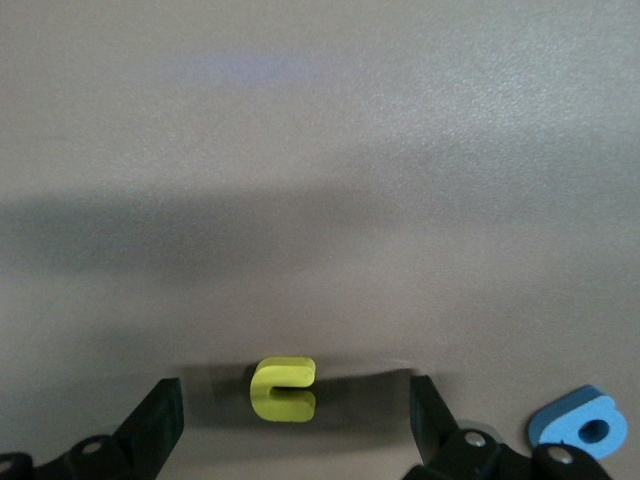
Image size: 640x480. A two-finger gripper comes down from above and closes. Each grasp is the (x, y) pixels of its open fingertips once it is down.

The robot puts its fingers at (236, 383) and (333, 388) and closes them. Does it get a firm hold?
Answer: Yes

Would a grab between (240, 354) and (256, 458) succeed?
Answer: No

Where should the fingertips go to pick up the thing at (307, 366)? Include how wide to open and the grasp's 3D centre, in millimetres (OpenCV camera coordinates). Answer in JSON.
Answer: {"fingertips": [[225, 384], [343, 387]], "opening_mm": 46, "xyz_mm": [-15, 56, 150]}

